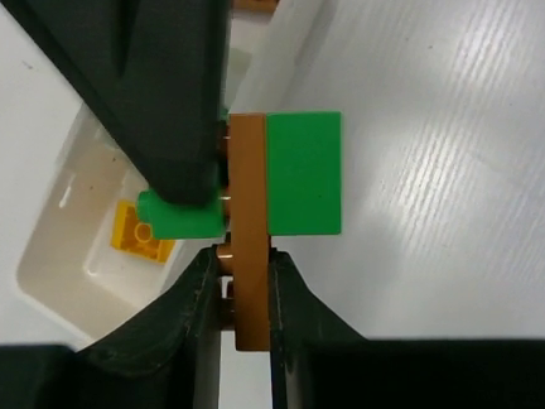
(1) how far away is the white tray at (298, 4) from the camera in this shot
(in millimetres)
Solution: 273 mm
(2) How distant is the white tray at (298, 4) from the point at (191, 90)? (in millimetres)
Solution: 186 mm
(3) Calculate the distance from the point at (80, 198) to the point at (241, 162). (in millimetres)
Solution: 228 mm
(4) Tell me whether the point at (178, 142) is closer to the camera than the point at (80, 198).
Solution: yes
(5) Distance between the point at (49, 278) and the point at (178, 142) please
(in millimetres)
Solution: 246 mm
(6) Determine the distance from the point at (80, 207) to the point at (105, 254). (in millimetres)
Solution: 41 mm
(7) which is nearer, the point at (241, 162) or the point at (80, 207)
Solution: the point at (241, 162)
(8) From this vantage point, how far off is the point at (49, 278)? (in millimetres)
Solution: 318 mm
